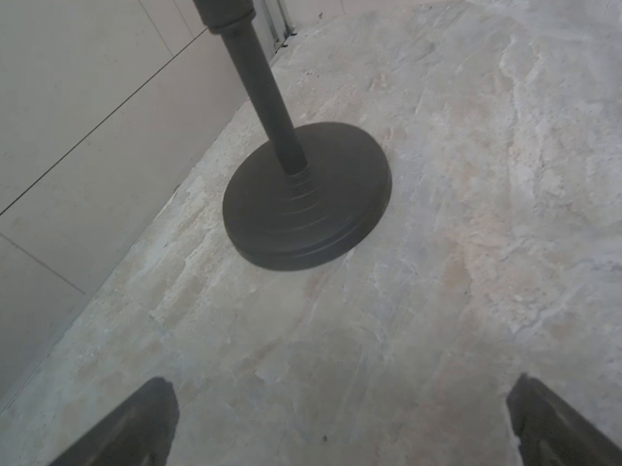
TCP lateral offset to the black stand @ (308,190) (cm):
left by 2.3
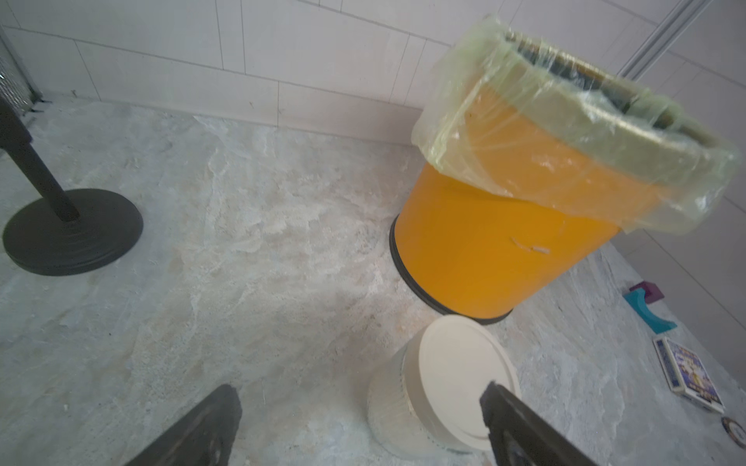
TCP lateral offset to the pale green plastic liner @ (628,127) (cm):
right by 19.6
